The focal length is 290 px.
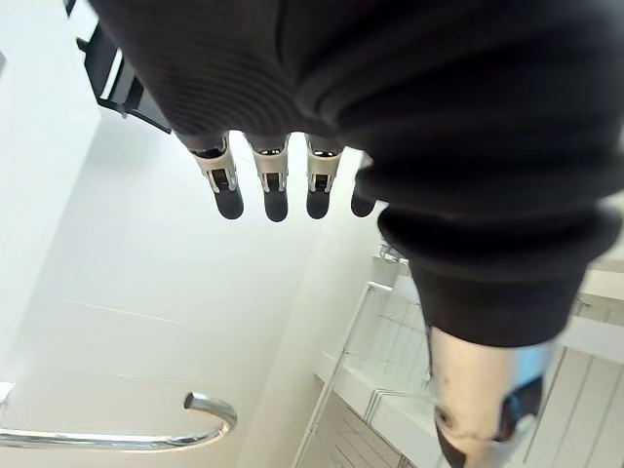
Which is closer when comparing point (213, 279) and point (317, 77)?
point (317, 77)

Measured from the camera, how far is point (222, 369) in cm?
129.2

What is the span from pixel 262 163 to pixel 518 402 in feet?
0.49

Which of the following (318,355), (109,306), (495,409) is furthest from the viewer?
(318,355)

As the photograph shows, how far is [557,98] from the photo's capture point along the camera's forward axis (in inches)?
1.95

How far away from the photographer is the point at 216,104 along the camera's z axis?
0.08m

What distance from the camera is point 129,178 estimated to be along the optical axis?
3.708ft

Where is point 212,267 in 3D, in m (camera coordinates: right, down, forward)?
(-0.463, 0.106, 1.246)

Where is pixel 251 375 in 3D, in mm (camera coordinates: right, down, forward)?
(-322, 605, 1343)

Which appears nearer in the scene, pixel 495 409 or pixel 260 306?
pixel 495 409

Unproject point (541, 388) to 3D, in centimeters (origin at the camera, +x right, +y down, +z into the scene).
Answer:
(6.7, 4.4, 9.0)

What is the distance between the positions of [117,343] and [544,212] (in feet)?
4.66

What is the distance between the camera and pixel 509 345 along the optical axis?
61mm

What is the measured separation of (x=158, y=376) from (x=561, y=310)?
144.0cm

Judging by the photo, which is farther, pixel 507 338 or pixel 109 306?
pixel 109 306

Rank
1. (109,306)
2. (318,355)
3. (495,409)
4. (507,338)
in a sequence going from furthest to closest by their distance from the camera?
(318,355) > (109,306) > (495,409) > (507,338)

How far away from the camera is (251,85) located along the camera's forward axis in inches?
2.91

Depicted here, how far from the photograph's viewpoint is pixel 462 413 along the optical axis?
0.316 ft

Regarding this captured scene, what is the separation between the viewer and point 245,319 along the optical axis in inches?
51.68

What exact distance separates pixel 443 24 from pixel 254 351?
143.2 cm

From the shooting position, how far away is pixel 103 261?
3.645ft

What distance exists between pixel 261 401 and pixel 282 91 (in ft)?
5.04

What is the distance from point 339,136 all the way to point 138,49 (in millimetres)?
51
